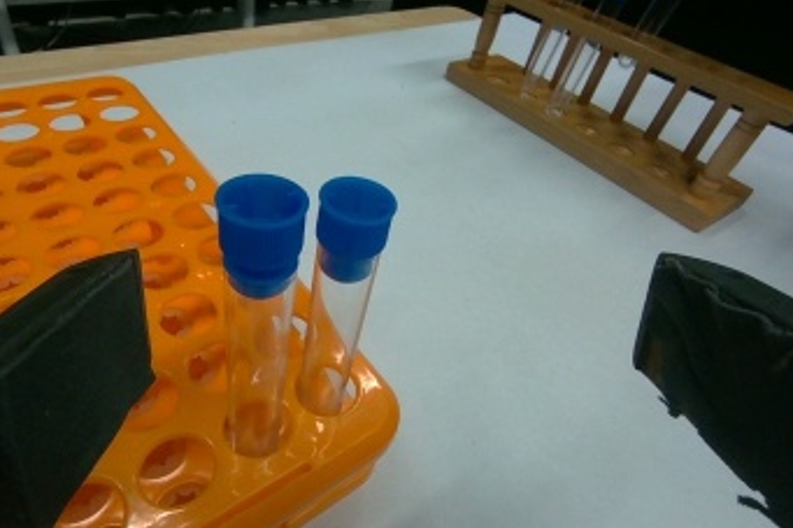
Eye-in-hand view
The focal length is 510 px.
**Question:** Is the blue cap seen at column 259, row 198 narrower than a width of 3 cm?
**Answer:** yes

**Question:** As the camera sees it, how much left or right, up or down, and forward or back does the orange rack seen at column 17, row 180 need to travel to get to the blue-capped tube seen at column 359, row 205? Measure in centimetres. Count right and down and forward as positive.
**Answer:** 13.3, 1.9, -9.1

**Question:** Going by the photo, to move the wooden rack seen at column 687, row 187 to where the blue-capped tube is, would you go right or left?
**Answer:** left

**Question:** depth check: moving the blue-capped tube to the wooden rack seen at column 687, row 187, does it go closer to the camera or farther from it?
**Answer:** farther

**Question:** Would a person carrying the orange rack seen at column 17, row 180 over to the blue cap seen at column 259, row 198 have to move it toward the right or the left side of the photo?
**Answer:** right

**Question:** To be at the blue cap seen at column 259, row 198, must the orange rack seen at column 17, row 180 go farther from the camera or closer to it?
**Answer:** closer

